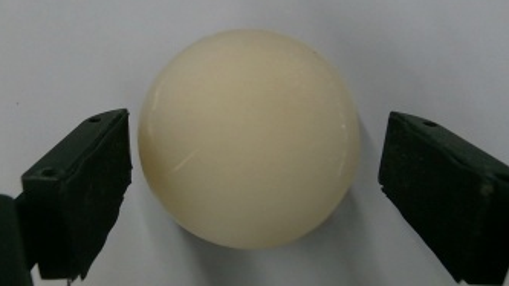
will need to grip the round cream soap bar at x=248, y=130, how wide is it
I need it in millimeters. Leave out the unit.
65
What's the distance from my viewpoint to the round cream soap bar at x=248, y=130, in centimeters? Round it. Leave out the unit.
9
